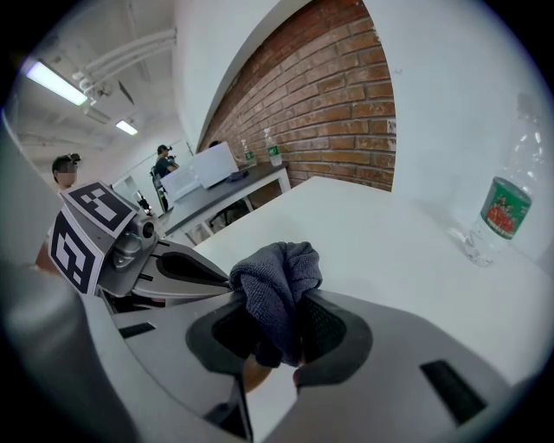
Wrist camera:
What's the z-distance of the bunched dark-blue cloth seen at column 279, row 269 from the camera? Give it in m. 0.095 m
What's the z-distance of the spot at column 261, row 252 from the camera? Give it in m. 0.107 m
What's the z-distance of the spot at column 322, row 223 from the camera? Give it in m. 0.245 m
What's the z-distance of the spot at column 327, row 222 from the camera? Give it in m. 0.243 m
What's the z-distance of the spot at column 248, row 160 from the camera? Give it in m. 0.987 m
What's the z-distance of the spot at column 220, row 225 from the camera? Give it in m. 1.920 m
